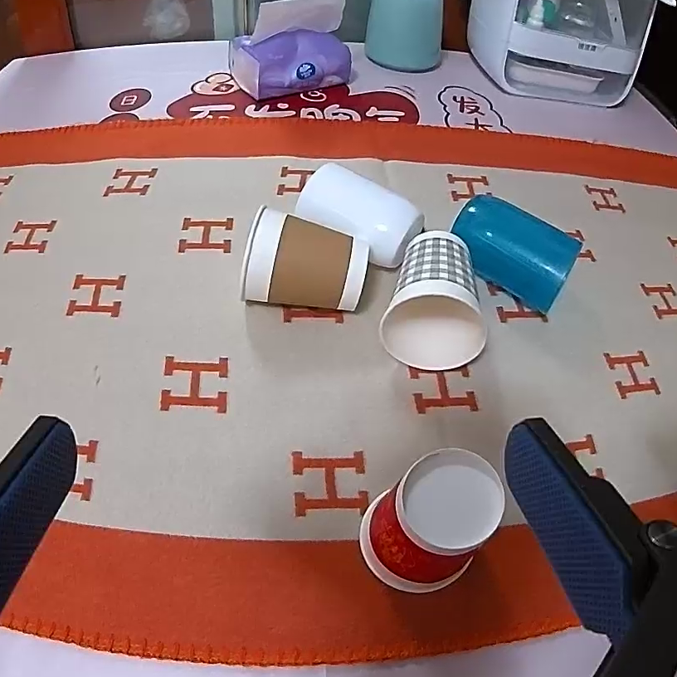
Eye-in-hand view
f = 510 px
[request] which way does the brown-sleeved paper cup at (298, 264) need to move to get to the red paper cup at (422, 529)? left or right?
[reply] right
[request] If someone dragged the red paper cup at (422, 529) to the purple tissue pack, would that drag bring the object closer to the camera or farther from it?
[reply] farther
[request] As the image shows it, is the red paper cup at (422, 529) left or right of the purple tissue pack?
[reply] right
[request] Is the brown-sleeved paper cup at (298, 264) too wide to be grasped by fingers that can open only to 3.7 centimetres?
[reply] yes
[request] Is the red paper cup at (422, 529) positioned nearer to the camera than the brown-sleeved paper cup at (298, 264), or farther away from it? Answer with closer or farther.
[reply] closer
